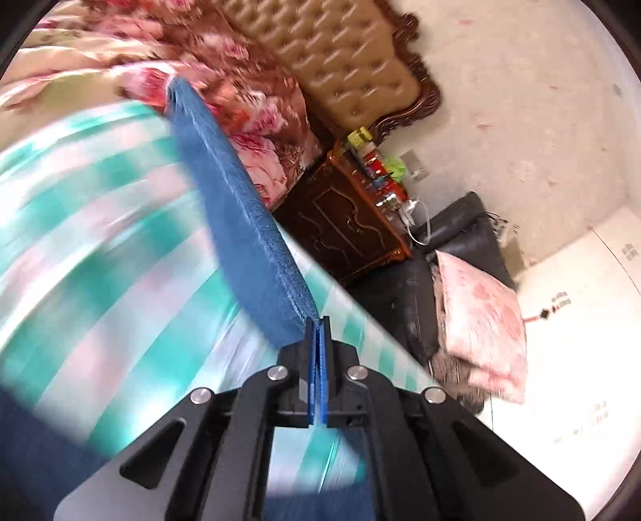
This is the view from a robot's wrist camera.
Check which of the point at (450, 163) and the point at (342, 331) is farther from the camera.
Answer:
The point at (450, 163).
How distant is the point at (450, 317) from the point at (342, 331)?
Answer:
About 588 millimeters.
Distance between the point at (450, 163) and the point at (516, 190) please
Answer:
About 463 millimeters.
